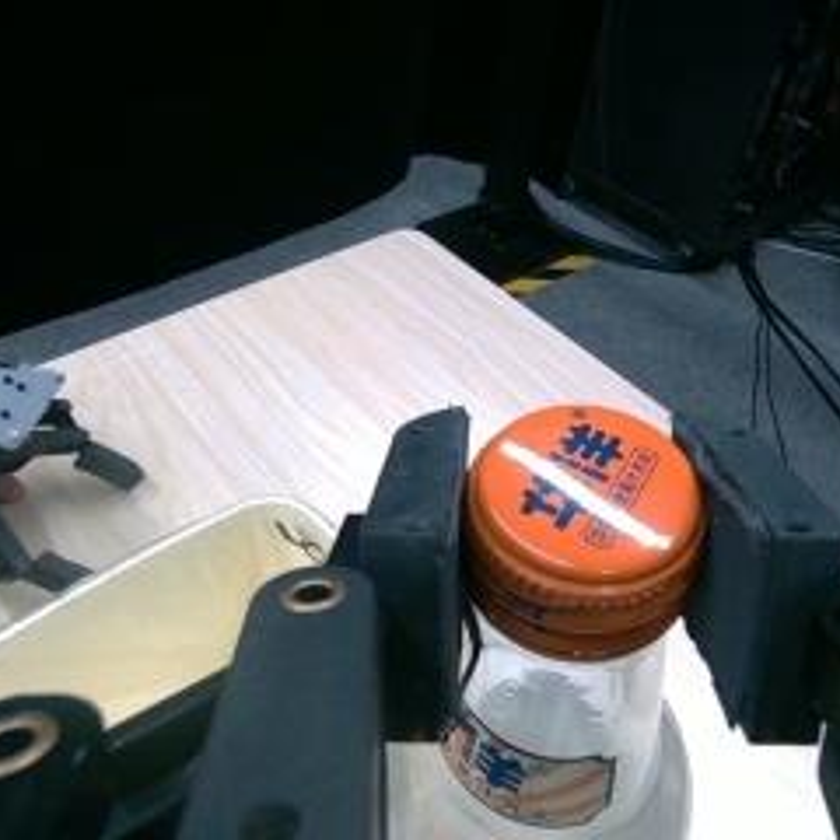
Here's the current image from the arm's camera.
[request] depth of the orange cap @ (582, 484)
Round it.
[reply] 0.09 meters from the camera.
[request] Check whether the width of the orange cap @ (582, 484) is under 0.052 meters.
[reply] Yes
